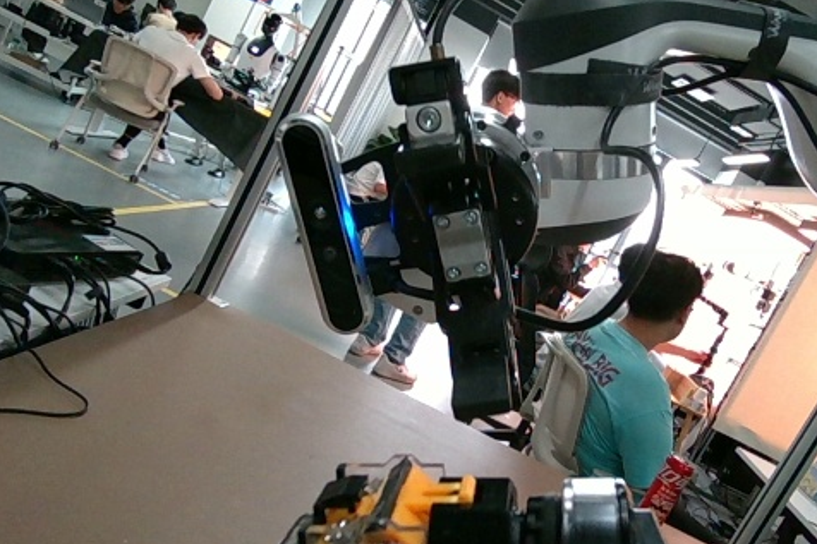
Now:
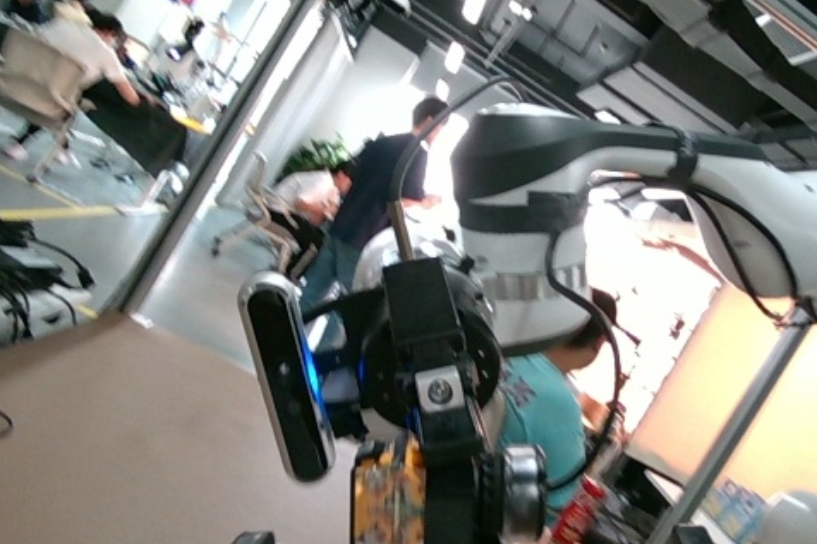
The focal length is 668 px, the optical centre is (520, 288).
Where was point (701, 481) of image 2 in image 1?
[799, 457]
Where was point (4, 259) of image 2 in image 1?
[86, 246]
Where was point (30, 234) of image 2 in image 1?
[111, 222]
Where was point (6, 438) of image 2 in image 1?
[81, 418]
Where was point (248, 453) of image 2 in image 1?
[319, 431]
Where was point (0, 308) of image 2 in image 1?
[83, 292]
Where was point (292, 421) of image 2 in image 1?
moved
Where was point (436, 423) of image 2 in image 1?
moved
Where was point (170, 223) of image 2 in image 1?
[240, 205]
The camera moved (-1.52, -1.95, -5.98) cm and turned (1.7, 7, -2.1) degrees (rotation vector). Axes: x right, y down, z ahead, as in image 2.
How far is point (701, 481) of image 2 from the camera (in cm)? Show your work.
Same point in image 1: (799, 457)
Lens distortion: small
Without the rotation = (799, 457) rotated by (-1.7, -7, 2.1) degrees = (703, 479)
Parallax in x = 703 - 701 = 2 px, too small to triangulate
Depth ≈ 152.7 cm
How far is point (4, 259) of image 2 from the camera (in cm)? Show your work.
Same point in image 1: (86, 246)
Lens distortion: small
Without the rotation = (86, 246) rotated by (-1.7, -7, 2.1) degrees = (-38, 244)
Parallax in x = -38 - 4 = -42 px
Pixels from centre = -38 - 520 = -558 px
Depth = (focal length * move right - pixels from centre * move ahead) / parallax = (668 * (-1.52) - (-558) * (-5.98)) / (-42) = (-1015.36 - 3336.84) / (-42) = -4352.2 / (-42) = 103.6 cm
